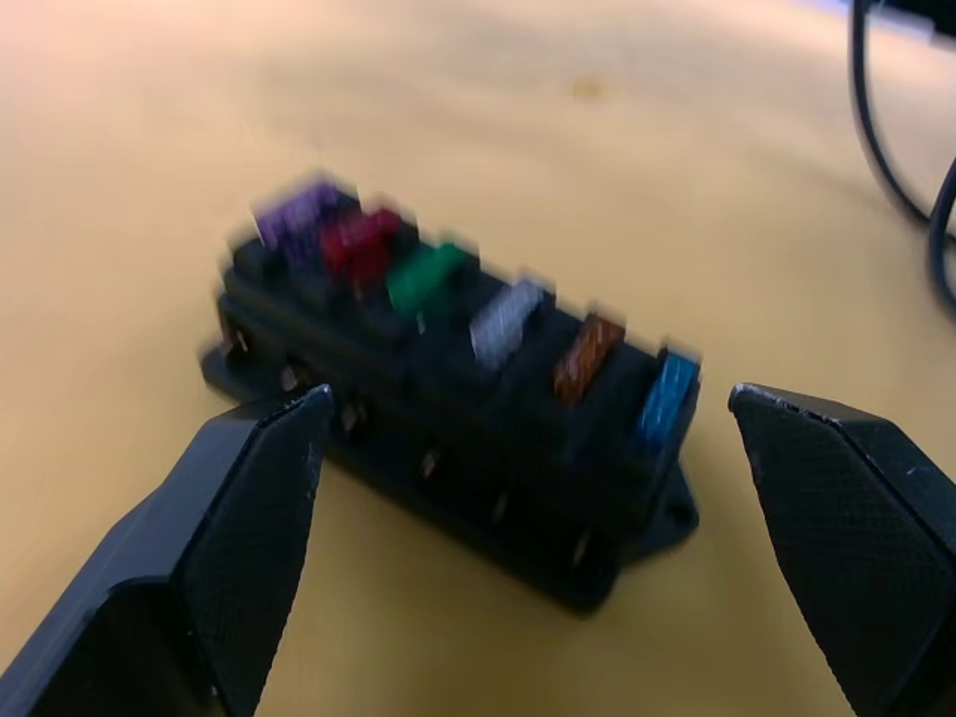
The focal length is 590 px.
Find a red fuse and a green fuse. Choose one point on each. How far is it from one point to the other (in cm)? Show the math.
Red fuse: at (356, 253), depth ≈ 11.9 cm
Green fuse: at (413, 283), depth ≈ 11.6 cm
Offset across the image ≈ 1.3 cm
Depth offset = 11.9 − 11.6 = 0.3 cm
Straight-line distance = √(offset across the image² + depth offset²) = √(1.3² + 0.3²) = 1.3 cm
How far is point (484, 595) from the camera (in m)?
0.112
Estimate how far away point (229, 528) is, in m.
0.065
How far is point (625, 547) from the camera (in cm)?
10.9
